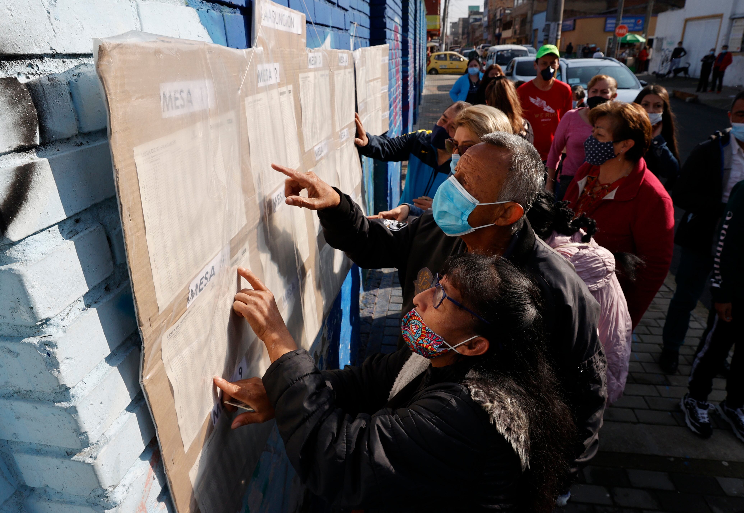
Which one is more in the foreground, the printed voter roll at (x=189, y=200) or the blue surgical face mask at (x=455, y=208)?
The printed voter roll.
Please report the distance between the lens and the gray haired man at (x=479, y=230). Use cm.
139.5cm.
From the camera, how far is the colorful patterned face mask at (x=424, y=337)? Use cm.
112.0cm.
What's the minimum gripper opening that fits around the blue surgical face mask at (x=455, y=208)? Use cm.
17.8cm.
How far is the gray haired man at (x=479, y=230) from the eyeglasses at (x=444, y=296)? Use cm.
33.1cm.
